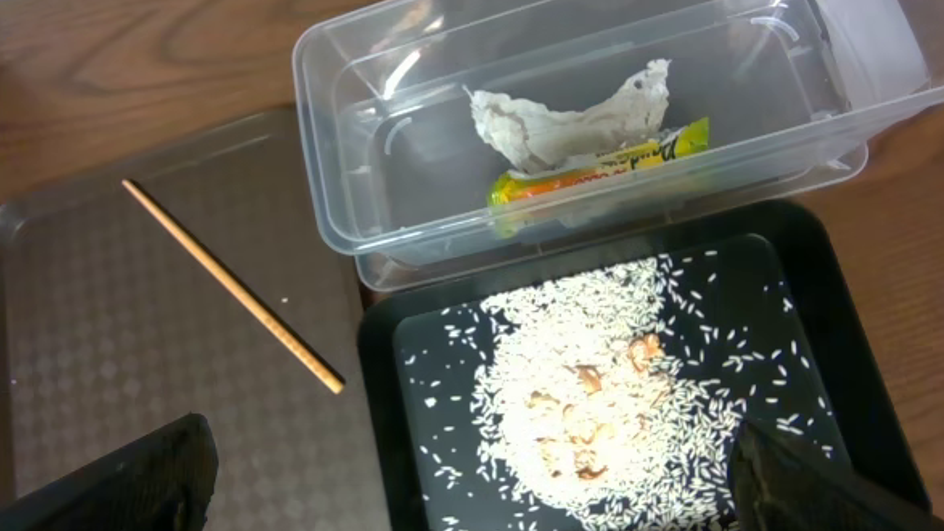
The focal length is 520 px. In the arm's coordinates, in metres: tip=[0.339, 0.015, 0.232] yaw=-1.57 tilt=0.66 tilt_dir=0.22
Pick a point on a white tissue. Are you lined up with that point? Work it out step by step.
White tissue: at (536, 135)
Where the gripper would land if lowered vertically: (531, 407)
Offset right in the picture ≈ 0.008 m
Offset up in the picture ≈ 0.169 m
Picture right, in the arm's axes = (cos(yaw), sin(yaw)) = (cos(-1.57), sin(-1.57)) = (0.001, -1.000)
Picture up, in the arm's axes = (-sin(yaw), cos(yaw)) = (1.000, 0.001)
Move = offset right * picture right + offset up * picture up = 0.008 * (0.001, -1.000) + 0.169 * (1.000, 0.001) = (0.169, -0.008) m
Target = tip + move = (0.339, 0.015) + (0.169, -0.008) = (0.508, 0.007) m
Distance to move = sqrt(0.169^2 + (-0.008)^2) = 0.169 m
Lined up (within 0.02 m)? 0.169 >= 0.02, so no
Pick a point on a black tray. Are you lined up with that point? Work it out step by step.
Black tray: at (775, 229)
Where the gripper would land if lowered vertically: (531, 407)
Offset right in the picture ≈ 0.149 m
Offset up in the picture ≈ 0.107 m
Picture right, in the arm's axes = (cos(yaw), sin(yaw)) = (cos(-1.57), sin(-1.57)) = (0.001, -1.000)
Picture up, in the arm's axes = (-sin(yaw), cos(yaw)) = (1.000, 0.001)
Move = offset right * picture right + offset up * picture up = 0.149 * (0.001, -1.000) + 0.107 * (1.000, 0.001) = (0.107, -0.149) m
Target = tip + move = (0.339, 0.015) + (0.107, -0.149) = (0.446, -0.134) m
Distance to move = sqrt(0.107^2 + (-0.149)^2) = 0.183 m
Lined up (within 0.02 m)? 0.183 >= 0.02, so no
